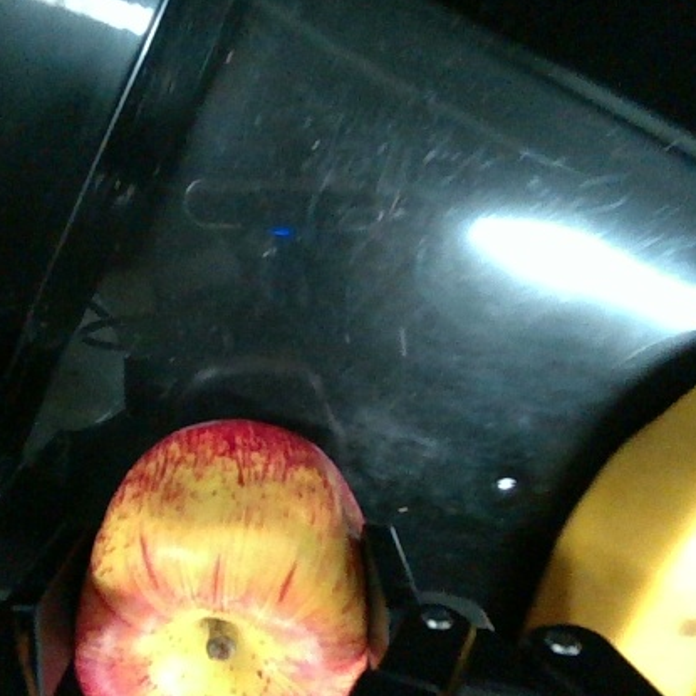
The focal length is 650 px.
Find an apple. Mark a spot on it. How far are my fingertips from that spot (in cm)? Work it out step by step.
Where the fingertips would meet: pixel (226, 581), depth ≈ 16.4 cm
Apple: pixel (222, 606), depth ≈ 13.0 cm
Ahead = object depth - fingertip depth = 13.0 - 16.4 = -3.4 cm
Right of the fingertips ≈ 0.1 cm
Down from the fingertips ≈ -0.8 cm
Straight-line distance = √(ahead² + right² + down²) = √((-3.4)² + 0.1² + (-0.8)²) = 3.5 cm
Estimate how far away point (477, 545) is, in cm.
19.5
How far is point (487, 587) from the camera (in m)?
0.20
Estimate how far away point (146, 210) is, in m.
0.18
